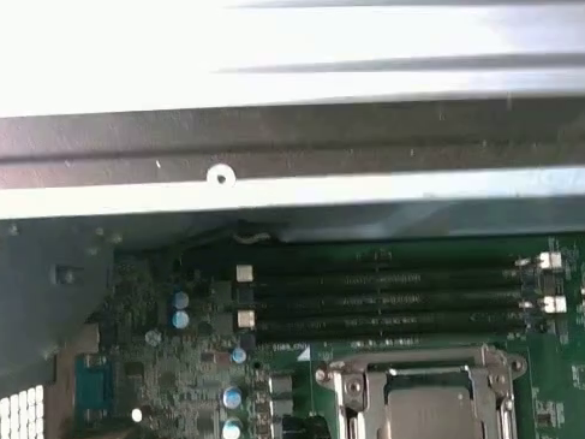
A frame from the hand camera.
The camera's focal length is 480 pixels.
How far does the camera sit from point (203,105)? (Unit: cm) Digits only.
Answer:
8.6
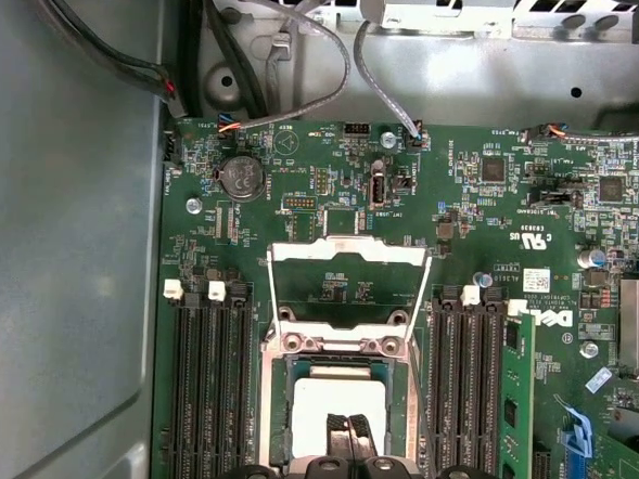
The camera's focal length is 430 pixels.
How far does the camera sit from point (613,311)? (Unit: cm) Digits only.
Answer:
20.4
